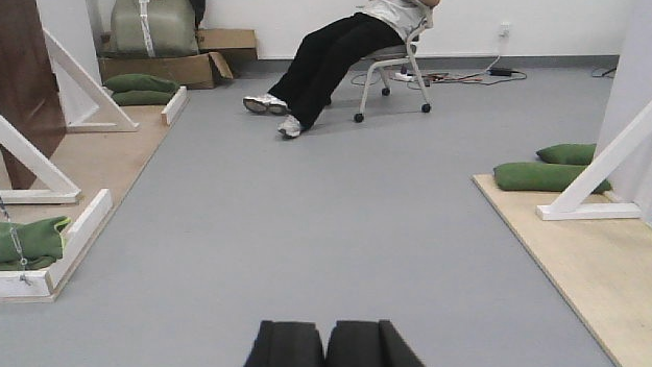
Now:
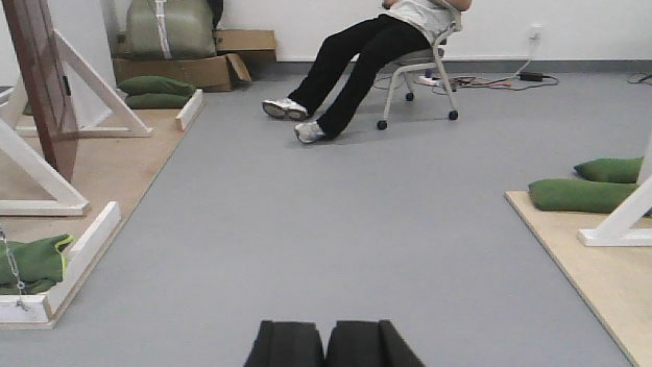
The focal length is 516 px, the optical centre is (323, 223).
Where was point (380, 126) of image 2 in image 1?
[357, 119]
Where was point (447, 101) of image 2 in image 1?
[420, 95]
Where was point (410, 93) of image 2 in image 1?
[386, 88]
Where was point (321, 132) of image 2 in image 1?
[301, 126]
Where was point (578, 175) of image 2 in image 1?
[539, 159]
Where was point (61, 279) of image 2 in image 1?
[60, 256]
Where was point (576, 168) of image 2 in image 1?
[538, 153]
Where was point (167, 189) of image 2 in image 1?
[155, 178]
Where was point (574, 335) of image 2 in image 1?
[529, 295]
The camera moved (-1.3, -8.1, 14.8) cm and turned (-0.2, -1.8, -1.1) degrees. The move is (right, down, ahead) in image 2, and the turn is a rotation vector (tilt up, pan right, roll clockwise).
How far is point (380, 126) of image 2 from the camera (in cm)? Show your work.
Match in image 1: (357, 119)
Lens distortion: small
Corrected for the turn = (357, 119) rotated by (0.2, 1.8, 1.1) degrees = (375, 118)
Disparity in y = 118 − 126 = -8 px, too small to triangulate
Depth by eye ≈ 305.2 cm
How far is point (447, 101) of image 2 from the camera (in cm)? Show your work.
Match in image 1: (420, 95)
Lens distortion: small
Corrected for the turn = (420, 95) rotated by (0.2, 1.8, 1.1) degrees = (439, 94)
Disparity in x = 439 − 447 = -8 px, too small to triangulate
Depth by eye ≈ 356.4 cm
